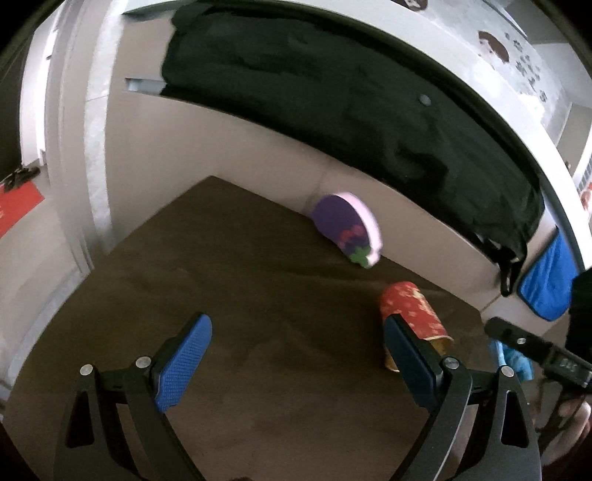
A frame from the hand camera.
Identify whichever of the beige wall at (222, 148) and point (106, 215) lies farther from the camera.

Point (106, 215).

Is it the case that point (270, 71) lies farther from the camera than point (303, 219)? Write 1 for yes and 0 for no.

0

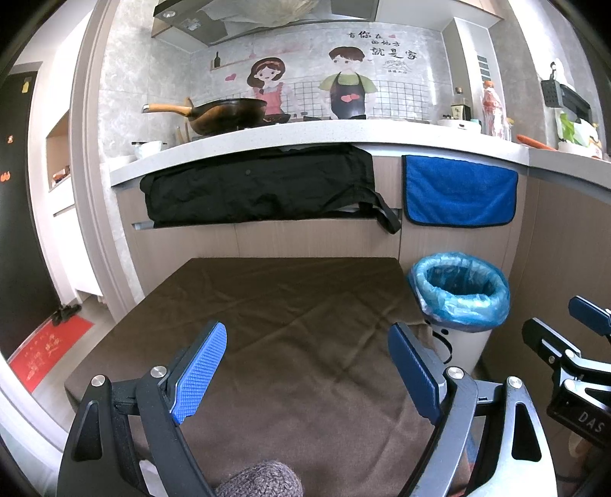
Identify whichever of the brown cloth at (290, 321) and the wok at (225, 115) lies farther from the camera.

The wok.

Is it the case that point (194, 88) lies farther from the camera than the kitchen counter at (306, 142)? Write 1 for yes and 0 for no.

1

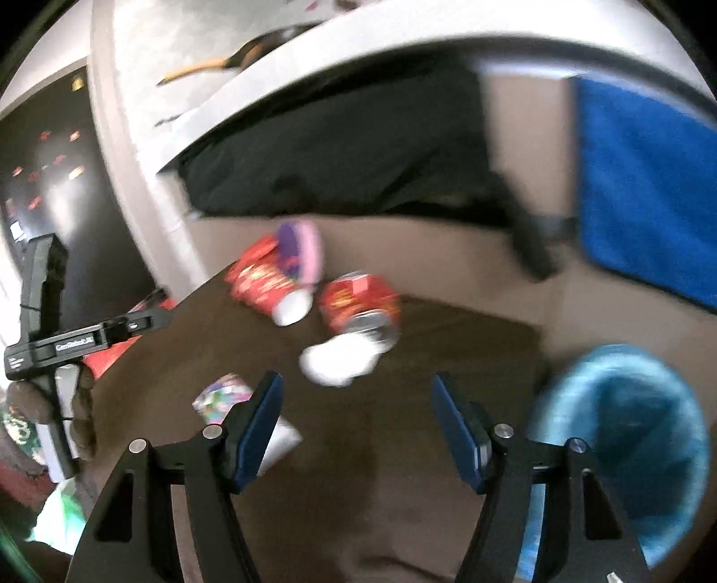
Is it the case that point (343, 303) lies farther from the camera than point (192, 237)? Write 1 for yes and 0 for no.

0

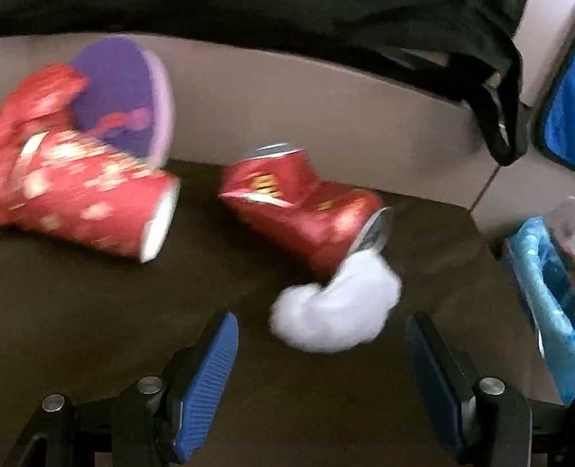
Is it the case that point (336, 141) lies farther from the camera than point (98, 203)? Write 1 for yes and 0 for no.

1

